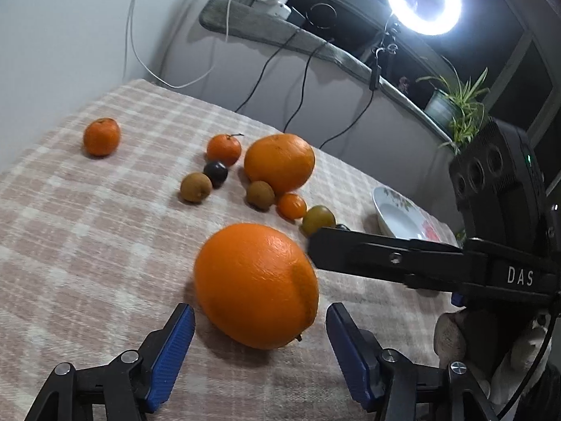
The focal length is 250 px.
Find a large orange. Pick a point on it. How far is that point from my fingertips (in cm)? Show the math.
Where the fingertips would meet: pixel (261, 307), depth ≈ 13.1 cm
Large orange: pixel (256, 285), depth ≈ 11.2 cm
Forward = object depth − fingertip depth = 11.2 − 13.1 = -1.9 cm
Right of the fingertips ≈ -0.2 cm
Down from the fingertips ≈ -1.6 cm
Total distance = √(forward² + right² + down²) = √((-1.9)² + (-0.2)² + (-1.6)²) = 2.5 cm
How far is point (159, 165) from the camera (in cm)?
21.6
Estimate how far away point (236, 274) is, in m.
0.114
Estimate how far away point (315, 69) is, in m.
0.452
